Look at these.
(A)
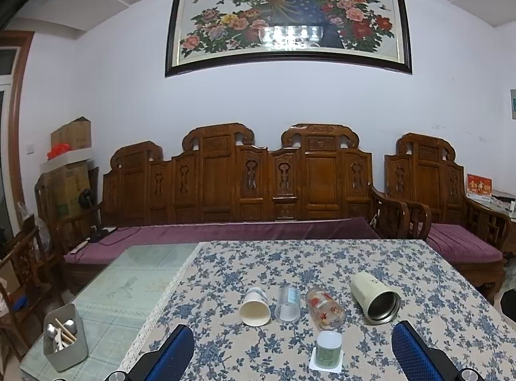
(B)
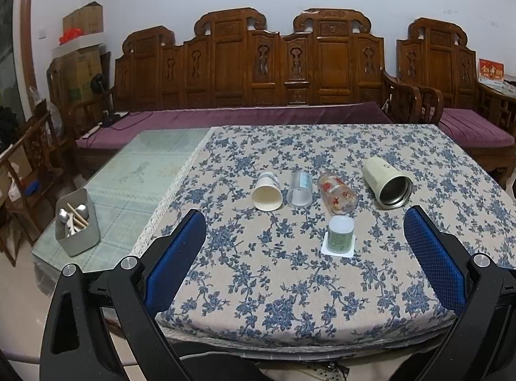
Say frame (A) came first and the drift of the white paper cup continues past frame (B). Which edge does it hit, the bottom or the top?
the top
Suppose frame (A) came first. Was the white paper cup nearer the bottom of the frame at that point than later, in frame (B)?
yes
